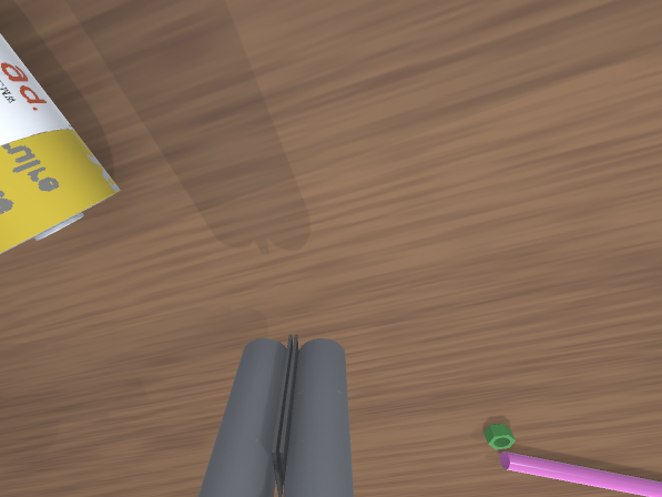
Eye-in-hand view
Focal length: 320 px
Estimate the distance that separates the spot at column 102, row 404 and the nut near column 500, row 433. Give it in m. 0.172 m
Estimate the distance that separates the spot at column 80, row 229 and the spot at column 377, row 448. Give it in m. 0.150 m
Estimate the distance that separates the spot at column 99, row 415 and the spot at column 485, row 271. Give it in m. 0.174 m
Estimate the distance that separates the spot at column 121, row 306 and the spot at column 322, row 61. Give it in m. 0.105 m
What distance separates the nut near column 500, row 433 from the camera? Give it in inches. 5.3 in
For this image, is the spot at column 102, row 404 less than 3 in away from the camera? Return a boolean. False
